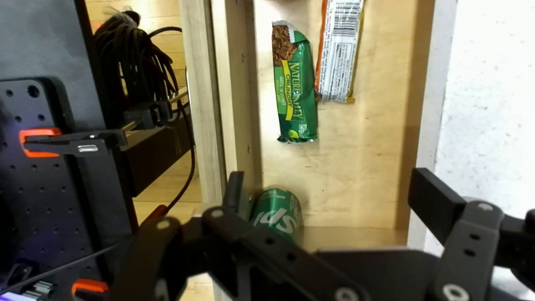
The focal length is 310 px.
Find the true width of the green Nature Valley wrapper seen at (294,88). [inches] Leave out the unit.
1.7

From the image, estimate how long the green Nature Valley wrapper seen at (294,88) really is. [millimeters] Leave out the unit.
122

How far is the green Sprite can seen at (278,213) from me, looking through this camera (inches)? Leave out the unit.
13.3

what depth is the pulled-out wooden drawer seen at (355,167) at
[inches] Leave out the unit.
14.9

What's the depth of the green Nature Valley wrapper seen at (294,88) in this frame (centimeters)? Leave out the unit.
32.3

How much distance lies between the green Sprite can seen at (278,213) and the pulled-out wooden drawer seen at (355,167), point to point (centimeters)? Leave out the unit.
11.6

